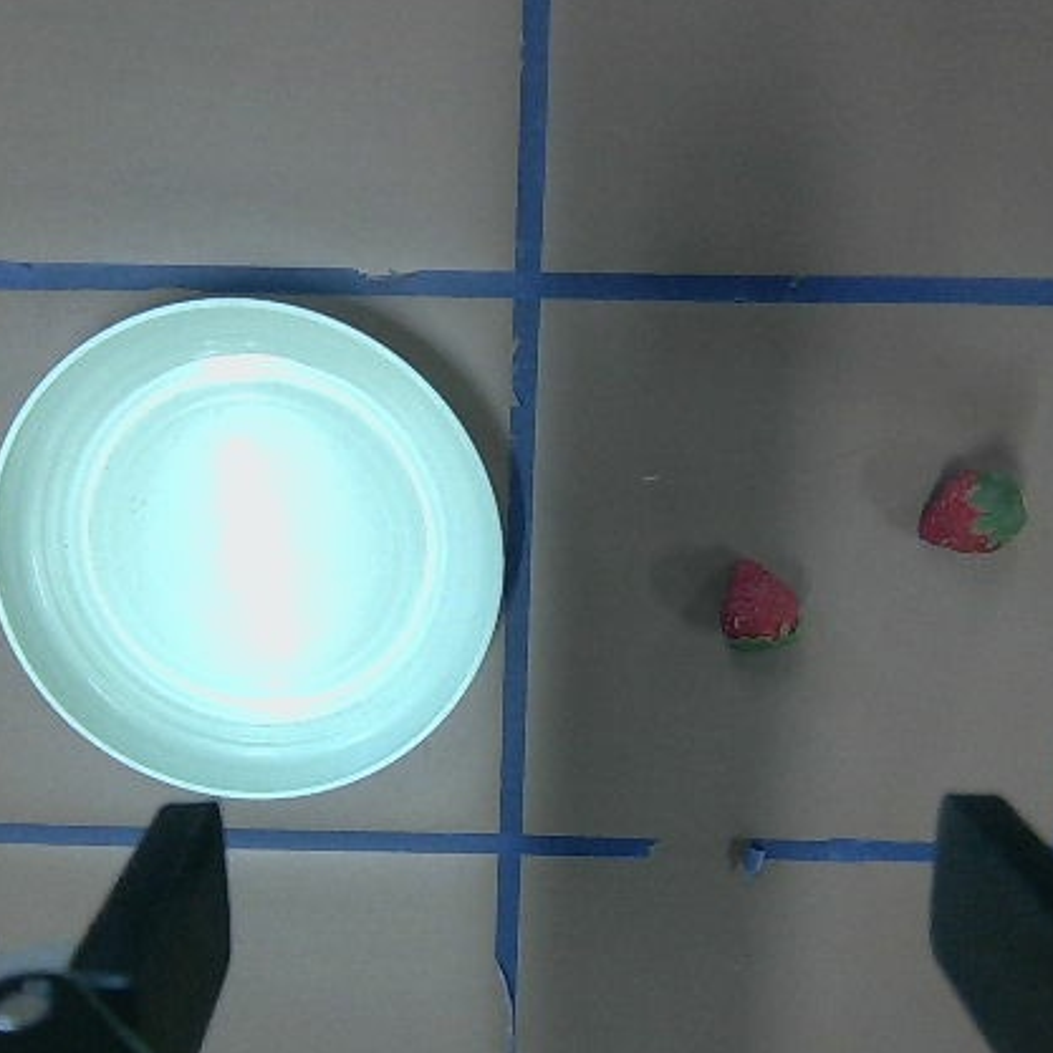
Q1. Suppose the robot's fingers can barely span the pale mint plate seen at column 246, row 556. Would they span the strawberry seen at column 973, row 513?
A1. yes

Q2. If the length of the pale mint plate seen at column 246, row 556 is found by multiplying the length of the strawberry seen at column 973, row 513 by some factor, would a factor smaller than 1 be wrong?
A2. yes

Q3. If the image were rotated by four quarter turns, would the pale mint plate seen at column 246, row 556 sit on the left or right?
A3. left

